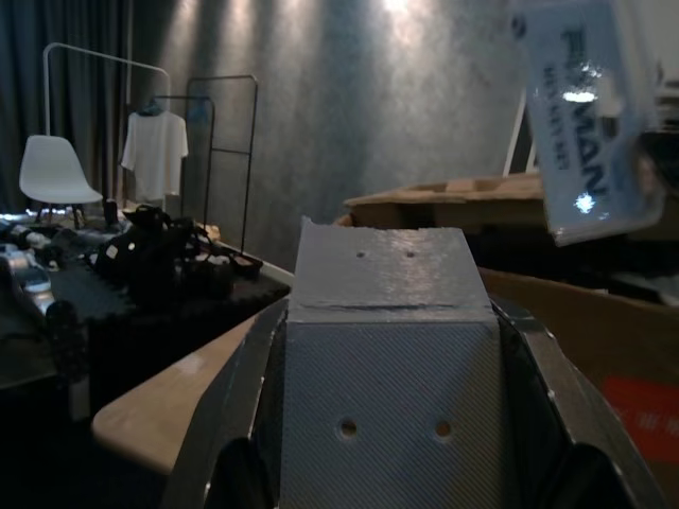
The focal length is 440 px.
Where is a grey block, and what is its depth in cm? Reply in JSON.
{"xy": [393, 349], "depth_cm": 8.6}
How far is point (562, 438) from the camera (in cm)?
6.4
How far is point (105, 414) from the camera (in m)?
0.426
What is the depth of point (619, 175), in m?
0.219
